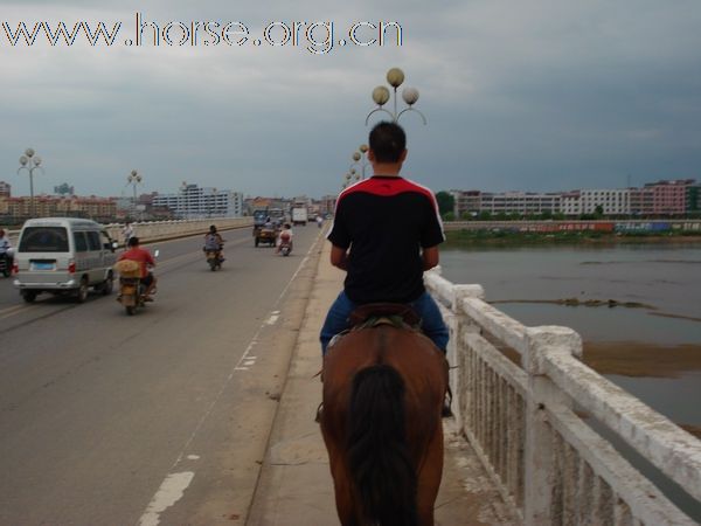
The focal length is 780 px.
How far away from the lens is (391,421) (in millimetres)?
3078

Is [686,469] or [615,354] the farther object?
[615,354]

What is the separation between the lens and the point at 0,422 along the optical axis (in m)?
7.76

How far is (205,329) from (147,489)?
845 cm

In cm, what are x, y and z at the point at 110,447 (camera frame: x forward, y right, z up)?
(691, -213, -164)

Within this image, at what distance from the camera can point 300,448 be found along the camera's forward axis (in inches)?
261

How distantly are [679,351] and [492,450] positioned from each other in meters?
14.6

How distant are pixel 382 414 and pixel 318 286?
1776 centimetres

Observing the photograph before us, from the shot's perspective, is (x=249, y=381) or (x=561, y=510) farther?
(x=249, y=381)

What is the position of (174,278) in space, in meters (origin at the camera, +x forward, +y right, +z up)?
(24.88, -5.63, -0.50)

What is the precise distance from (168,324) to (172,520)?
995 centimetres

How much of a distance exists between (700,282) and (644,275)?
153 inches

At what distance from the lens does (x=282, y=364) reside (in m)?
11.0

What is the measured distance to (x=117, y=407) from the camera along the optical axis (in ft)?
27.5

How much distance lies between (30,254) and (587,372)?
55.7ft

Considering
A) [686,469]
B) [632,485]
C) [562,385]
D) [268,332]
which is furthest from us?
[268,332]

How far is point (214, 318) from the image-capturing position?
1558 cm

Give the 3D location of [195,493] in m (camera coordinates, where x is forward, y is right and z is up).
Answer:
(5.73, -1.14, -1.70)

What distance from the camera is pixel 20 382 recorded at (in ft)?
31.5

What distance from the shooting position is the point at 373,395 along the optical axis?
10.2 ft

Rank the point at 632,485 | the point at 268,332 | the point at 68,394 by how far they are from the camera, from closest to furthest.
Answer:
the point at 632,485
the point at 68,394
the point at 268,332

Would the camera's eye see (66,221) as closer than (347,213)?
No

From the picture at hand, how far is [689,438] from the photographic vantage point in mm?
2334
